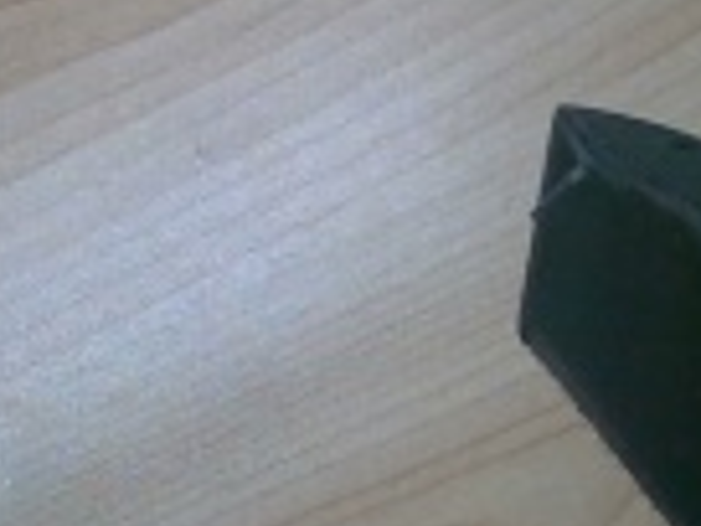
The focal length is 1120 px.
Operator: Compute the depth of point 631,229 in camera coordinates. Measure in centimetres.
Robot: Around 9.8 centimetres
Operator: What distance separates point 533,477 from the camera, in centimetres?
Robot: Around 18.5 centimetres
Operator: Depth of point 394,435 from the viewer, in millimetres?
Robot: Around 179 millimetres
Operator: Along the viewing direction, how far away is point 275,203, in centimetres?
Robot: Around 18.9 centimetres
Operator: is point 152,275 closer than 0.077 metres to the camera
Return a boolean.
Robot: False
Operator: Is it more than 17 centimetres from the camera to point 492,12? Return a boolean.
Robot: True
